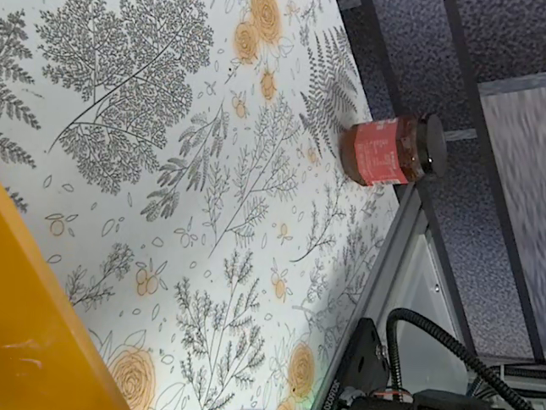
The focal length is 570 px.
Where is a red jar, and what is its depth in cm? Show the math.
Location: (392, 151)
Edges: (339, 154), (445, 147)
Size in pixels = √((445 - 339)² + (154 - 147)²) = 106 px
Physical size ≈ 9.3 cm
Depth = focal length × physical size / size in pixels = 570 × 9.3 / 106 = 50.0 cm
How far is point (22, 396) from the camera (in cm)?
23.7
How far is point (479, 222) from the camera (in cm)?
68.6
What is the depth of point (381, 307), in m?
0.57
